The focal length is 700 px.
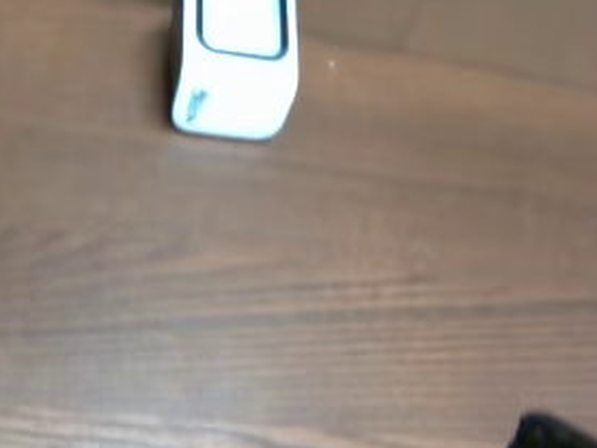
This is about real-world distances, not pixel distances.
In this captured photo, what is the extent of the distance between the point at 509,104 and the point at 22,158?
0.464 metres

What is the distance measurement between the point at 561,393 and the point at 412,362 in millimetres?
113

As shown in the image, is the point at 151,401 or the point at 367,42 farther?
the point at 367,42

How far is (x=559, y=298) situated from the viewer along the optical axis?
584 millimetres

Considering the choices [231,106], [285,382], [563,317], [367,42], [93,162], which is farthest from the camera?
[367,42]

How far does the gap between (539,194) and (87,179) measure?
391mm

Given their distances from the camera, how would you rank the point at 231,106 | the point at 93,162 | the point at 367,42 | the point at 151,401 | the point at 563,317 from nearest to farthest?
the point at 151,401
the point at 93,162
the point at 231,106
the point at 563,317
the point at 367,42

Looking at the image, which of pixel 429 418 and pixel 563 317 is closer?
pixel 429 418

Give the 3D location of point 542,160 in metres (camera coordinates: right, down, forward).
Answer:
(0.214, -0.058, 0.677)

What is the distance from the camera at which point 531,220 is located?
0.624 m

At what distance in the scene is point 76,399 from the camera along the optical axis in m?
0.391

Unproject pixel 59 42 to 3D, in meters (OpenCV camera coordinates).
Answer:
(-0.193, -0.148, 0.539)

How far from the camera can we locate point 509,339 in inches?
21.36

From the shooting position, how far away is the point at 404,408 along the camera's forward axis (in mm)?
475

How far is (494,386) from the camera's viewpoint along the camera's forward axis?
0.513m

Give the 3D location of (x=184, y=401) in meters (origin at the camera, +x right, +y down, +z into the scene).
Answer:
(-0.069, 0.106, 0.417)

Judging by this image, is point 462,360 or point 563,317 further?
point 563,317

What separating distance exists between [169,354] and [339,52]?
1.158 ft

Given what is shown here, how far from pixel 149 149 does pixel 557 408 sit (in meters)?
0.337

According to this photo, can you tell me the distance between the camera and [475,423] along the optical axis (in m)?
0.490

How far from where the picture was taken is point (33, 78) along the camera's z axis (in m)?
0.508

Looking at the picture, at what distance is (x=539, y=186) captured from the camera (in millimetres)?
654

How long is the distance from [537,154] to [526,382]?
23.9 centimetres
